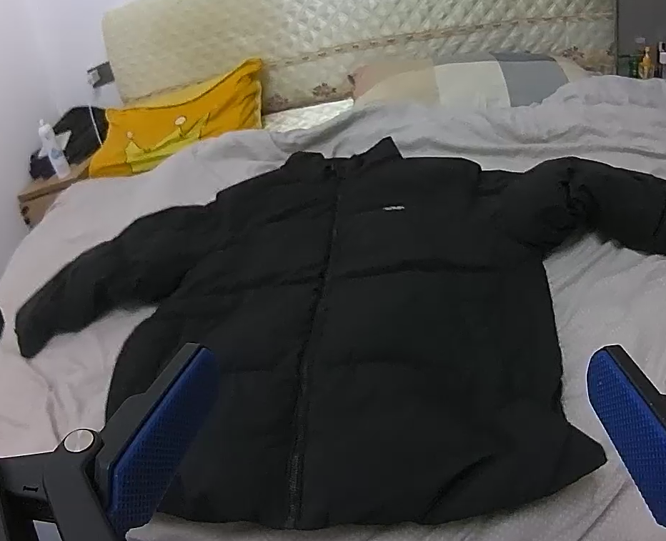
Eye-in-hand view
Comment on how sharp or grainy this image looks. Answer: The image is somewhat soft and grainy, with little fine detail visible in the darkest areas.
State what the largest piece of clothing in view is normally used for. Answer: Keeping warm in cold weather
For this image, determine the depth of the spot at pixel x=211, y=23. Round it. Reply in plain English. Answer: About 121 cm from the camera.
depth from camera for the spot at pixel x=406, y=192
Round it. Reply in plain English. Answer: Roughly 68 cm from the viewpoint.
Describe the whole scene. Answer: A black puffer jacket is spread out on a bed with a pale, rumpled cover, with its front zip closed. Behind it are a yellow pillow with a crown design, a patchwork pillow and a padded cream headboard, with a small bedside surface holding a bottle on the left. Two blue-padded gripper fingers reach in from the lower left and right edges.
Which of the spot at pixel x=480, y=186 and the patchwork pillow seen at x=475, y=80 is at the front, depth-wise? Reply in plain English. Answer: Should be the spot at pixel x=480, y=186.
